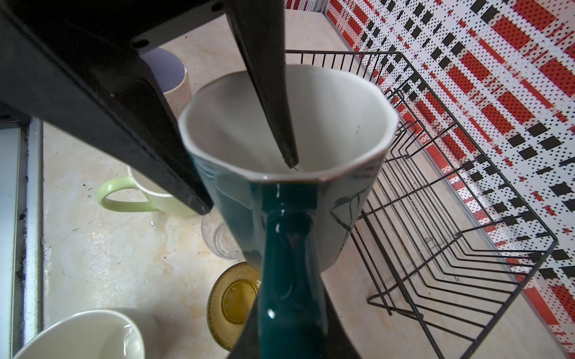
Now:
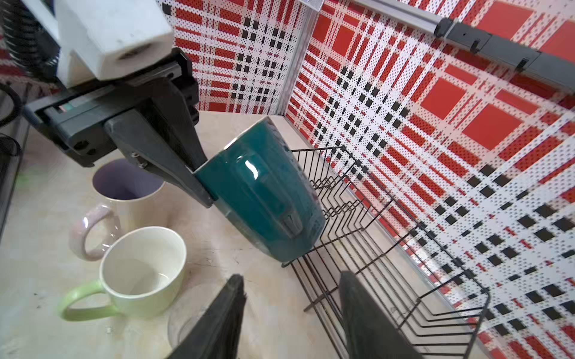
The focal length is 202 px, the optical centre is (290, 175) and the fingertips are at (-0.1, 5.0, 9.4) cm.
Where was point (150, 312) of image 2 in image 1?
[186, 213]
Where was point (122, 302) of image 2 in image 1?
[155, 199]
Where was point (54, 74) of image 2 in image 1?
out of view
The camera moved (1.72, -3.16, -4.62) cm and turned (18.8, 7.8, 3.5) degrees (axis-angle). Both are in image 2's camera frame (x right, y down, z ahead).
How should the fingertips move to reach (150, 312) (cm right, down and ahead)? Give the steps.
Same point in image 1: (186, 213)
Lens distortion: small
Without the rotation = (186, 213) rotated by (-18.8, -7.8, -3.5) degrees = (135, 306)
Parallax in x = 135 - 150 = -15 px
Pixels from centre = 135 - 290 = -155 px
Depth = (focal length × move right - pixels from centre × move ahead) / parallax = (202 × 1.72 - (-155) × (-4.62)) / (-15) = (347.44 - 716.1) / (-15) = -368.66 / (-15) = 24.6 cm
Right of the camera ≈ -17.2 cm
Down from the camera ≈ 15.8 cm
From the fingertips = (right, down, depth) - fingertips = (-17.2, 15.8, 24.6) - (-0.1, 5.0, 9.4) = (-17.1, 10.8, 15.2) cm
If I closed now, would that point be between the fingertips? no
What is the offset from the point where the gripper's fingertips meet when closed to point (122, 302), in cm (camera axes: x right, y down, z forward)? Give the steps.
Same point in image 1: (155, 199)
Lens distortion: small
Without the rotation = (155, 199) rotated by (-18.8, -7.8, -3.5) degrees = (95, 291)
Parallax in x = 95 - 122 = -27 px
Pixels from centre = 95 - 290 = -195 px
Depth = (focal length × move right - pixels from centre × move ahead) / parallax = (202 × 1.72 - (-195) × (-4.62)) / (-27) = (347.44 - 900.9) / (-27) = -553.46 / (-27) = 20.5 cm
Right of the camera ≈ -17.3 cm
Down from the camera ≈ 12.1 cm
From the fingertips = (right, down, depth) - fingertips = (-17.3, 12.1, 20.5) - (-0.1, 5.0, 9.4) = (-17.2, 7.1, 11.1) cm
If I closed now, would that point be between the fingertips? no
